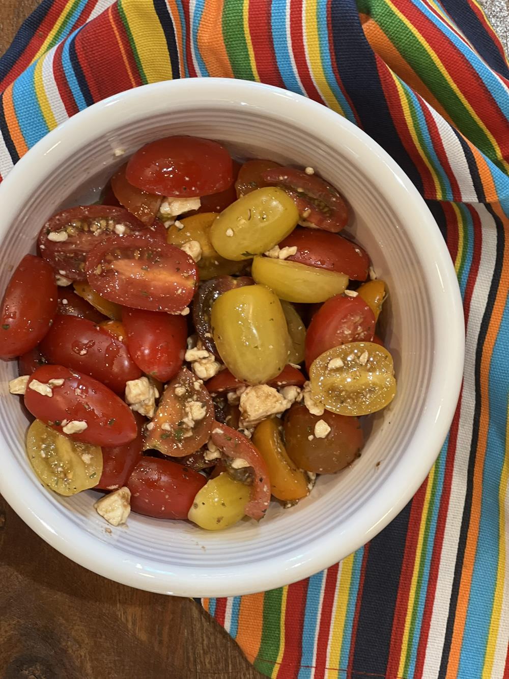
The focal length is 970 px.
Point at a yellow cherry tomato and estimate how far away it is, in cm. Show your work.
Pixel: (250, 333)
Opposite edges: (239, 288), (263, 383)
Apparent size = sqrt((263 - 239)^2 + (383 - 288)^2) = 98 px
Physical size ≈ 3.0 cm
Depth = focal length * physical size / apparent size = 970 * 3.0 / 98 = 29.7 cm
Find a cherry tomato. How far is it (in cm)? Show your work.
Pixel: (87, 235)
Opposite edges: (40, 250), (160, 222)
Apparent size = sqrt((160 - 40)^2 + (250 - 222)^2) = 123 px
Physical size ≈ 3.8 cm
Depth = focal length * physical size / apparent size = 970 * 3.8 / 123 = 30.0 cm
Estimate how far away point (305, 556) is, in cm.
29.2
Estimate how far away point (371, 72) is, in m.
0.312
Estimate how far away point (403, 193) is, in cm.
28.8
